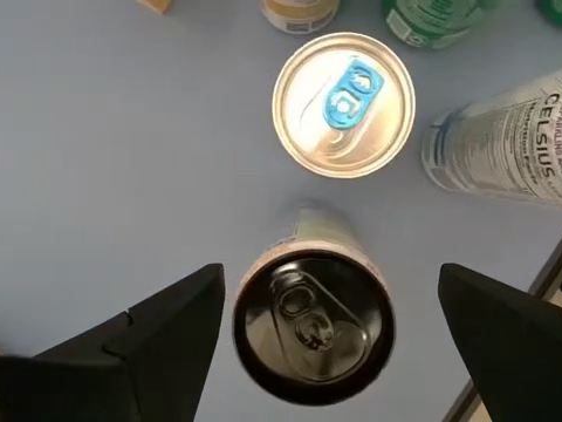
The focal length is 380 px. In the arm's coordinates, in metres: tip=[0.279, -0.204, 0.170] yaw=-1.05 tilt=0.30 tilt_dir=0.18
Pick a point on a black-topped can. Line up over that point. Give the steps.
Black-topped can: pixel (314, 322)
Spot straight below the gripper: (322, 267)
Gap right in the image ≈ -0.003 m
Gap up in the image ≈ -0.019 m
Image right, in the arm's axes = (cos(yaw), sin(yaw)) = (cos(-1.05), sin(-1.05)) = (0.498, -0.867)
Image up, in the arm's axes = (-sin(yaw), cos(yaw)) = (0.867, 0.498)
Move = gap right × image right + gap up × image up = -0.003 × (0.498, -0.867) + (-0.019) × (0.867, 0.498) = (-0.018, -0.007) m
Goal = tip + move = (0.279, -0.204) + (-0.018, -0.007) = (0.261, -0.211) m
Length of the move = √((-0.018)² + (-0.007)²) = 0.019 m
Lined up to begin with (within 0.02 m)? 0.019 < 0.02, so yes
